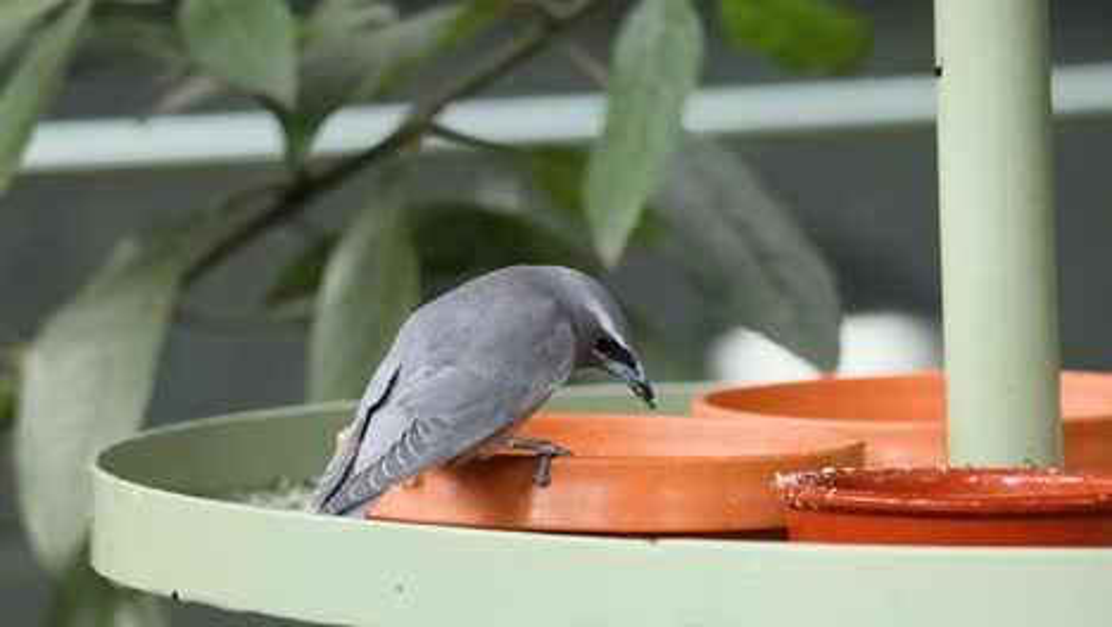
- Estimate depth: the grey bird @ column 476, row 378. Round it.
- 127 cm
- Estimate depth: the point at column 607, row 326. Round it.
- 131 cm
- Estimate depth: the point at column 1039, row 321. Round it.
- 125 cm
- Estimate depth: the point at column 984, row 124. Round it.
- 124 cm
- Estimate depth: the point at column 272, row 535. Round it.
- 113 cm
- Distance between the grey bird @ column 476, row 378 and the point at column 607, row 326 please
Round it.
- 7 cm
